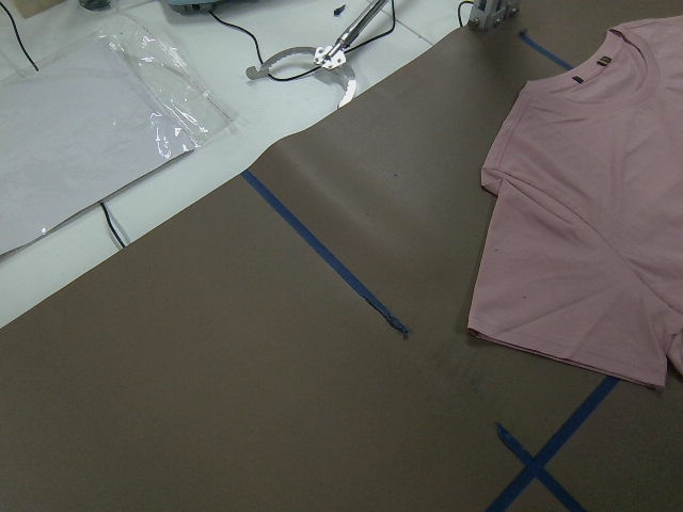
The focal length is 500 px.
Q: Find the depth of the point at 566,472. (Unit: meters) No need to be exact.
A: About 0.39 meters
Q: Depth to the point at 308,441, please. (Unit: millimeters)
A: About 411 millimeters
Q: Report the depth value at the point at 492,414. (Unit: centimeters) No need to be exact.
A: About 42 centimeters
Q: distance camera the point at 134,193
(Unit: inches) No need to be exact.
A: About 26 inches
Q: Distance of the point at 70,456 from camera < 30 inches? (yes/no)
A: Yes
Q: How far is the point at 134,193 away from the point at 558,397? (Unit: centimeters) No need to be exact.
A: About 56 centimeters
